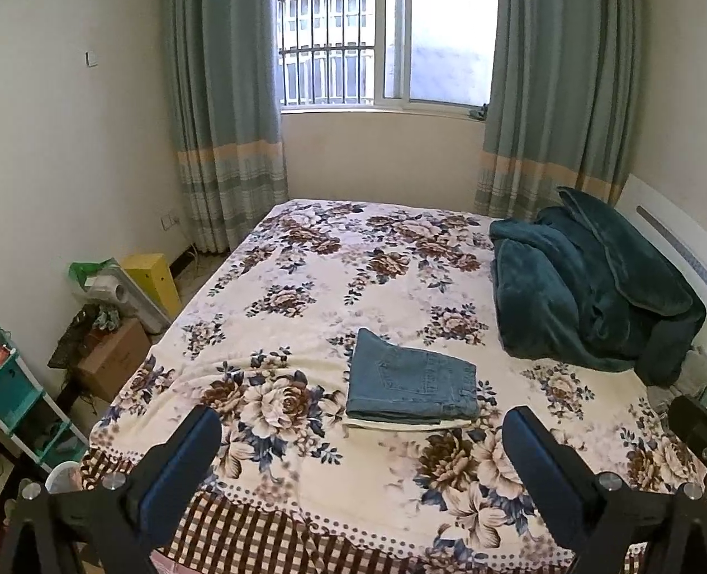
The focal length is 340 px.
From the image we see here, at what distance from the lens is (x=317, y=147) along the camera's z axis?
1.932 m

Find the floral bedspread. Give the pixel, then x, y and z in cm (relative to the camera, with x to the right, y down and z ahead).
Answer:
[302,286], at (-18.3, -0.2, 121.1)

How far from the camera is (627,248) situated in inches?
34.00

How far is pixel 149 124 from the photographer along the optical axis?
162.5cm

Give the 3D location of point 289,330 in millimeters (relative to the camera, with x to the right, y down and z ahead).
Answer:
(-195, 132, 1020)

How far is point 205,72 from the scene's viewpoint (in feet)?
5.108

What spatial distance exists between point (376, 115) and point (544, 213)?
104.0cm

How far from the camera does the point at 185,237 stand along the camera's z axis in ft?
7.363

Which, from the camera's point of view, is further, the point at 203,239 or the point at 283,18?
the point at 203,239

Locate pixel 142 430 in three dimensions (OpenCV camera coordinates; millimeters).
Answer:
(-553, 364, 707)

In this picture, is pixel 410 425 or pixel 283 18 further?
pixel 283 18

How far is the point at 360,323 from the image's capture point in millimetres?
1048

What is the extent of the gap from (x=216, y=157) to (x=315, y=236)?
0.974 meters

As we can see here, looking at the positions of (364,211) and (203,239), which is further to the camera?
(203,239)

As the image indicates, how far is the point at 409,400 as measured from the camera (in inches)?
29.38

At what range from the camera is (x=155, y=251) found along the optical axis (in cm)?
194.2

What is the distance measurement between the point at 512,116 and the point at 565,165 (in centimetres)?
42.2

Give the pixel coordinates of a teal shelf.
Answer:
[17,398]

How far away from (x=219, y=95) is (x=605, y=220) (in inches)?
80.15
